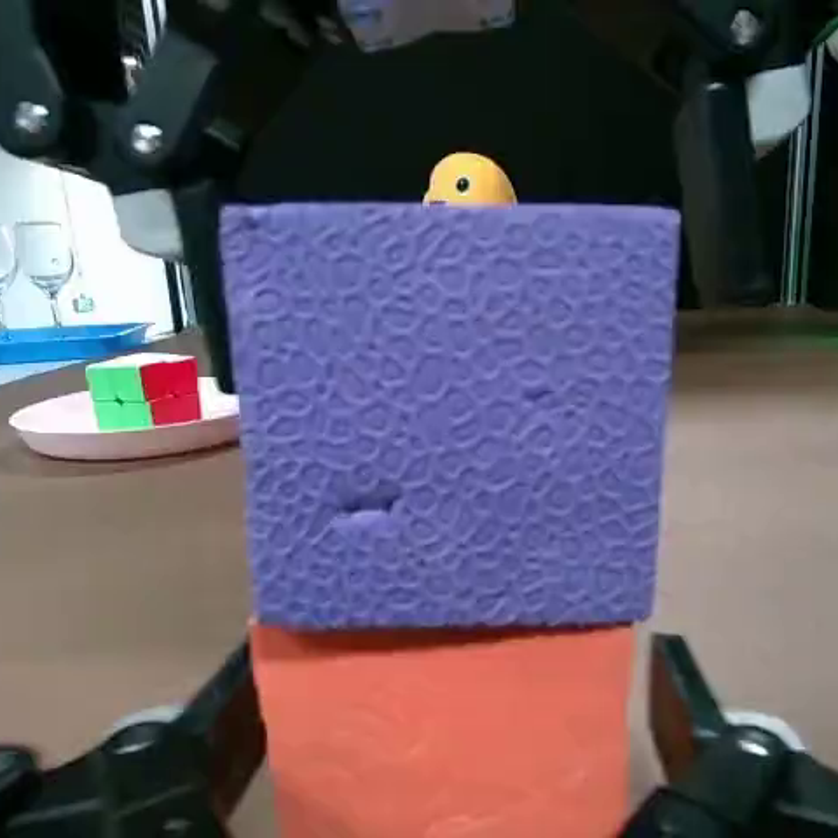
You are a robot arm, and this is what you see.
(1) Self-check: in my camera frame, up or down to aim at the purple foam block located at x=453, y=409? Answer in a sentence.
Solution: Move up in the image.
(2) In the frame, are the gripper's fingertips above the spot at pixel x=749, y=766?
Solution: Yes.
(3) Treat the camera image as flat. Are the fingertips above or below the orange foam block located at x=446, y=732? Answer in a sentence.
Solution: In the camera image, the fingertips are above the orange foam block located at x=446, y=732.
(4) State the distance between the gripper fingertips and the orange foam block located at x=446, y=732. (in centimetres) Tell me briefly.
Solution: approx 4.8 cm
